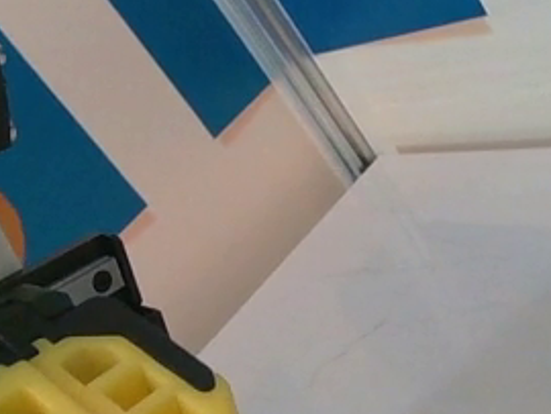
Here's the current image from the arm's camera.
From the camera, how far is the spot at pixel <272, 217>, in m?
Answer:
0.935 m
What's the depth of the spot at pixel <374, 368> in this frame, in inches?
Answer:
24.8 in
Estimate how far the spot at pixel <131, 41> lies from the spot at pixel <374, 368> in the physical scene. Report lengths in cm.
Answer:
42.9 cm
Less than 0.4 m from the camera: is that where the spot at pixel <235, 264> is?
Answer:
no
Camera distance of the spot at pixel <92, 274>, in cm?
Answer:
20.7 cm
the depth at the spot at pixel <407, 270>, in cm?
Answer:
71.6 cm
